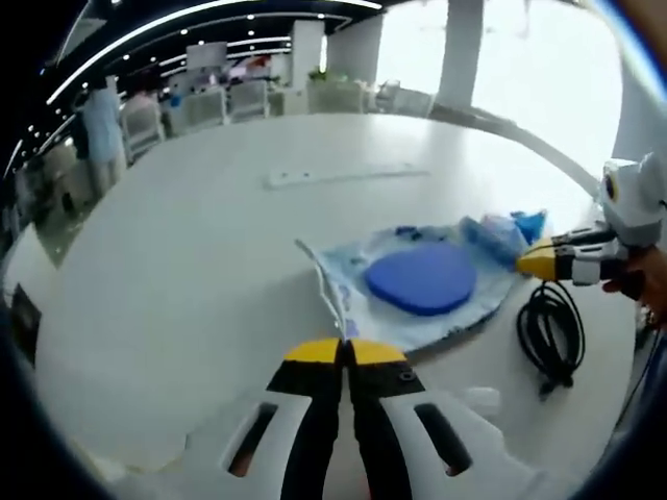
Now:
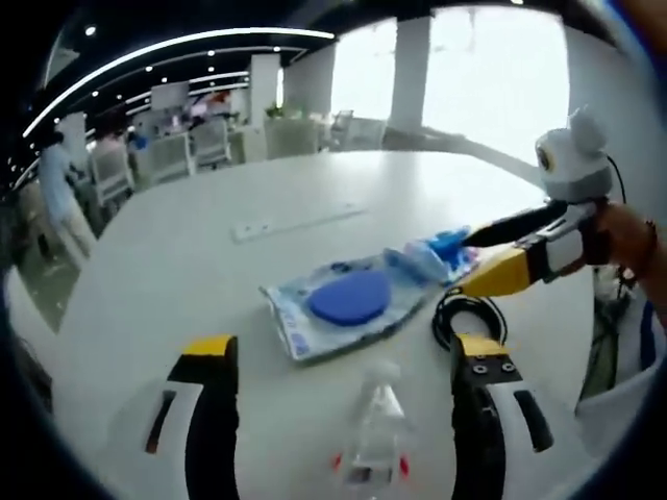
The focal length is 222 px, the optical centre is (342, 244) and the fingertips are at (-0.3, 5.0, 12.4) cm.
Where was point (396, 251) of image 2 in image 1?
[477, 223]
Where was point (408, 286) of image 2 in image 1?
[492, 269]
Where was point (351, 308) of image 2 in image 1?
[429, 291]
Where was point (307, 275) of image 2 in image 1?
[366, 239]
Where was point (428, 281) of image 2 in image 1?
[514, 265]
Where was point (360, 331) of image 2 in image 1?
[441, 324]
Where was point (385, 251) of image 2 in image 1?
[462, 221]
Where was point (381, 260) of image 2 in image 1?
[458, 233]
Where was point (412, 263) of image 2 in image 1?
[495, 240]
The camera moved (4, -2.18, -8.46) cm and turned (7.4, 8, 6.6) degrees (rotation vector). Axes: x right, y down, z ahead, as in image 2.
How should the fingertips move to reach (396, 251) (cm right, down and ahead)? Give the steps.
Match in image 1: (477, 223)
Lens distortion: too large to triangulate
Estimated depth ≈ 32.9 cm
Right of the camera ≈ 8.3 cm
Down from the camera ≈ 1.0 cm
Offset = (right, down, depth) - fingertips = (8.3, 1.0, 32.9) - (-0.3, 5.0, 12.4) = (8.6, -4.0, 20.5) cm
Between the fingers? no
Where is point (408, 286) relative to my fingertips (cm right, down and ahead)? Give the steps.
Match in image 1: (492, 269)
Lens distortion: too large to triangulate
Estimated depth ≈ 29.0 cm
Right of the camera ≈ 9.0 cm
Down from the camera ≈ 5.8 cm
Offset = (right, down, depth) - fingertips = (9.0, 5.8, 29.0) - (-0.3, 5.0, 12.4) = (9.3, 0.8, 16.6) cm
Between the fingers? no
